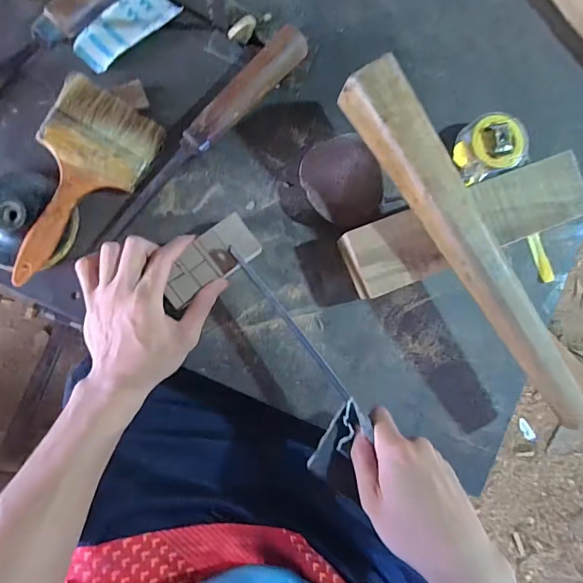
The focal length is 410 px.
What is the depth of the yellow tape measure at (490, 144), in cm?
42.2
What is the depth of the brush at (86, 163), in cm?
37.3
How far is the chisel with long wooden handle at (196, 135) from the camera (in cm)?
39.1
